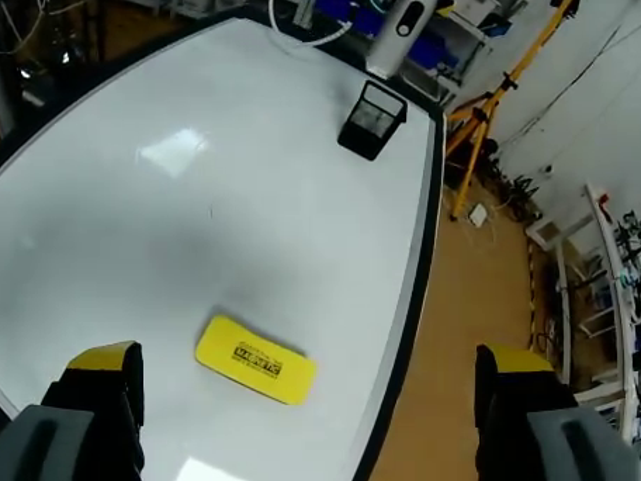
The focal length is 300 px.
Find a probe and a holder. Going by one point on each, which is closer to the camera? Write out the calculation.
Probe: pixel (399, 17), depth: about 30.7 cm
Holder: pixel (368, 123), depth: about 43.7 cm
Compare the depths: 30.7 < 43.7
Closer: probe
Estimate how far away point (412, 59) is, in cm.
157.8
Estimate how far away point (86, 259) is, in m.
0.251
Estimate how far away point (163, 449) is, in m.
0.187
